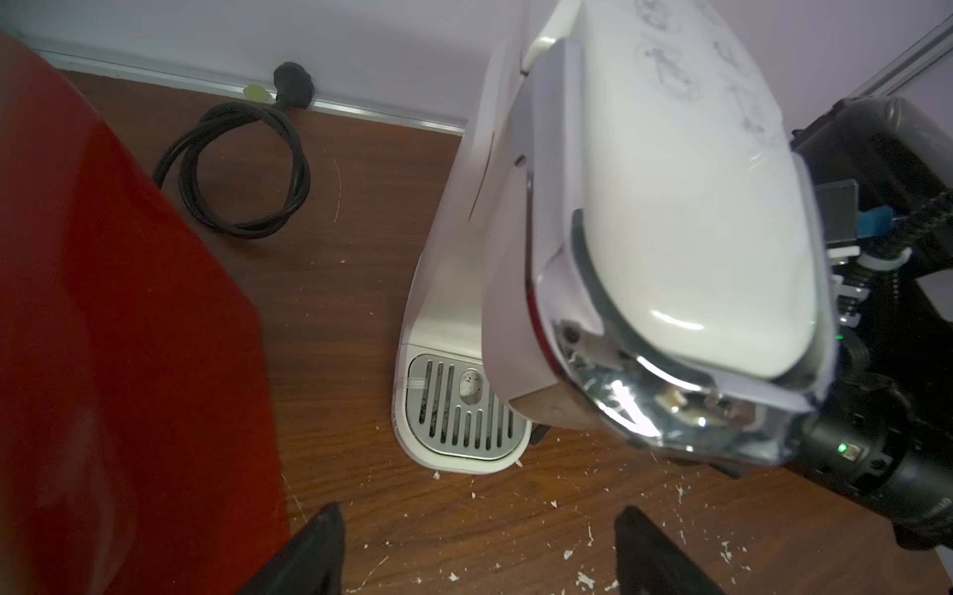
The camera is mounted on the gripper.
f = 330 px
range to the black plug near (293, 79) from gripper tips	41.0 centimeters.
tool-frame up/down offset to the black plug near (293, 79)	13.2 centimeters up.
